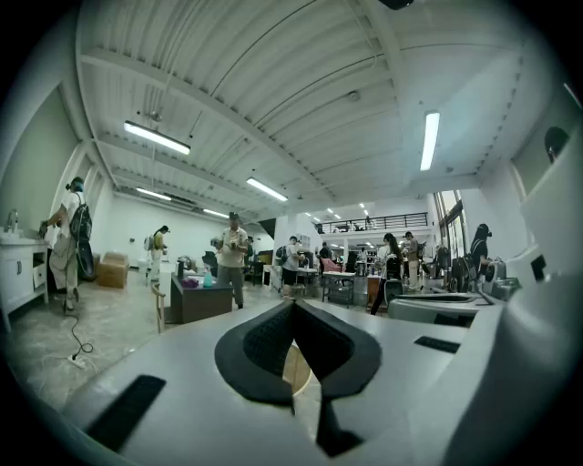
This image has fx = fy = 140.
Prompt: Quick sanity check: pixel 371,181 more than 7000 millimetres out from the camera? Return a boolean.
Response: false

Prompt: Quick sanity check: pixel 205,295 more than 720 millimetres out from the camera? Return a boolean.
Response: true

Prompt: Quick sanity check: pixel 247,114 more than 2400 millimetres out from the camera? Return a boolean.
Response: false

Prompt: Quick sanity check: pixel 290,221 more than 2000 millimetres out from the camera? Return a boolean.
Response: true

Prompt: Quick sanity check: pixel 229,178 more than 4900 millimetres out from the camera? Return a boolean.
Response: false

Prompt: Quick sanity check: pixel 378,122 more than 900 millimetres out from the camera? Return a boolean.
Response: true

